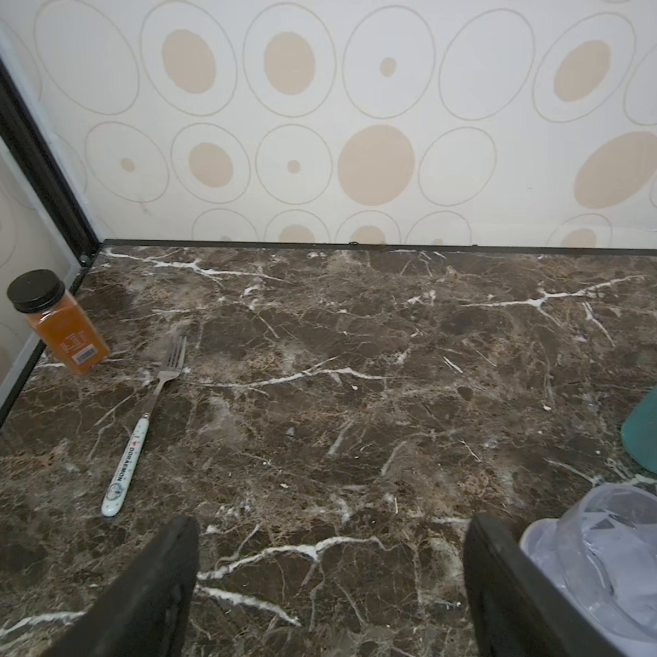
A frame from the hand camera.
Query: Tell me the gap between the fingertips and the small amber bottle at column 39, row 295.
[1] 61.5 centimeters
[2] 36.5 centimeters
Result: 2
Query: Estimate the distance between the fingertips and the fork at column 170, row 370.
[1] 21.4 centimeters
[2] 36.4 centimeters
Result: 2
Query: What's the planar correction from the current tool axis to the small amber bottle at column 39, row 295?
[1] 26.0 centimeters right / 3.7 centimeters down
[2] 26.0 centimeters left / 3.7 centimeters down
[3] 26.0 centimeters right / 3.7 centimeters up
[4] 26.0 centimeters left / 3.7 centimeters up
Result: 2
